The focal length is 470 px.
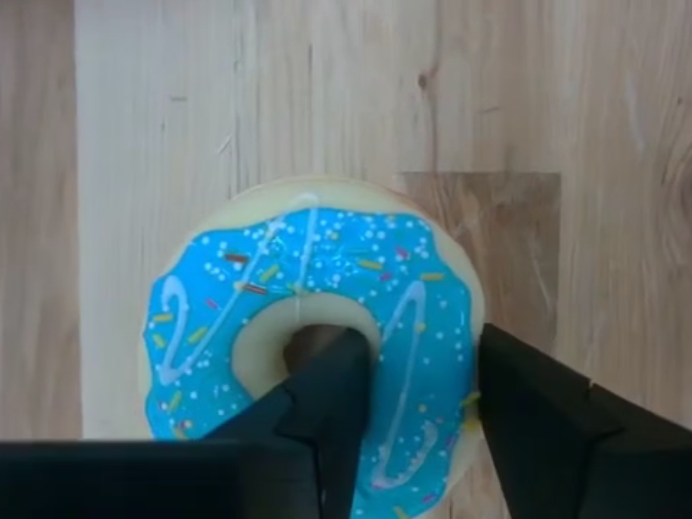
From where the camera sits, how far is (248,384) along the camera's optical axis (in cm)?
9.9

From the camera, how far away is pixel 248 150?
0.13 m

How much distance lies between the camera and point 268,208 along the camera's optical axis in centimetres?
9.8

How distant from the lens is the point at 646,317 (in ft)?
0.38

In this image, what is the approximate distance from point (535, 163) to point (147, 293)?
0.11m

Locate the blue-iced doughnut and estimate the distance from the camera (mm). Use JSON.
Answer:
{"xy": [315, 338], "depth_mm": 100}

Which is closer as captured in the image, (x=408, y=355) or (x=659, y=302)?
(x=408, y=355)

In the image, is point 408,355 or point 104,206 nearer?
point 408,355

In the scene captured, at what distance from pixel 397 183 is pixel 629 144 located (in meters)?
0.06

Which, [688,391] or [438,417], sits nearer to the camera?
[438,417]

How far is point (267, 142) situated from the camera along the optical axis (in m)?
0.13

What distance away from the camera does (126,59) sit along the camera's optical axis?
0.433 feet

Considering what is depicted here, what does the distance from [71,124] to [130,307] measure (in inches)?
2.10

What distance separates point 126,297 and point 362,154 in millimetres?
77

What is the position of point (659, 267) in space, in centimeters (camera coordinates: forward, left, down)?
(11.5, -8.2, 0.2)

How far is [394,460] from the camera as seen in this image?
9.5 cm

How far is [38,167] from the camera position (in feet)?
0.45

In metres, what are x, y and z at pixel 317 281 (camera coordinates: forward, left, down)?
(0.095, 0.005, 0.004)
